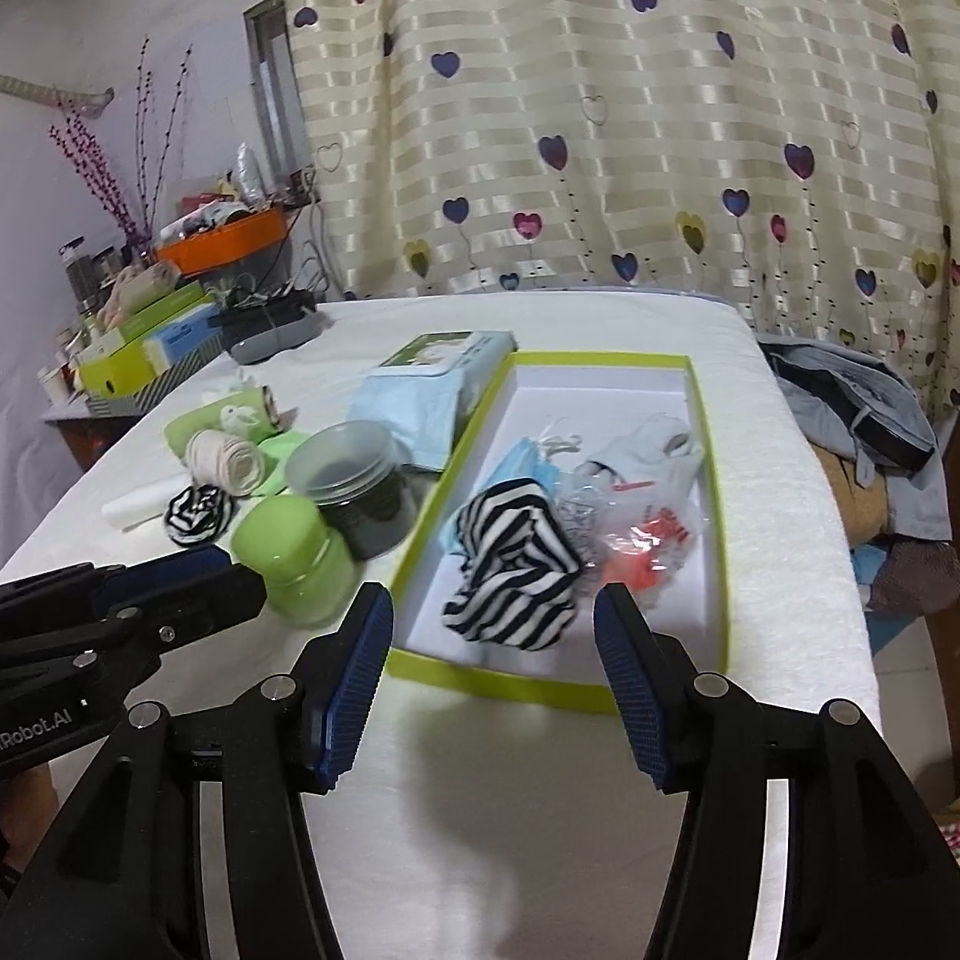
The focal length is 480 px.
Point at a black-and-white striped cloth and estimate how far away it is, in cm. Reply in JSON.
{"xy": [512, 575], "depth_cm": 19.8}
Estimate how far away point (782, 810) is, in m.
0.127
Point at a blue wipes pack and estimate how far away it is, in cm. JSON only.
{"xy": [427, 398], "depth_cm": 30.8}
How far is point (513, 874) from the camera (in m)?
0.133
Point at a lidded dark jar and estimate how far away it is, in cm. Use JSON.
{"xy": [358, 490], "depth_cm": 25.0}
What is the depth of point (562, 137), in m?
0.622
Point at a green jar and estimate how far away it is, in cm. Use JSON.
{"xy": [296, 560], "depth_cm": 21.5}
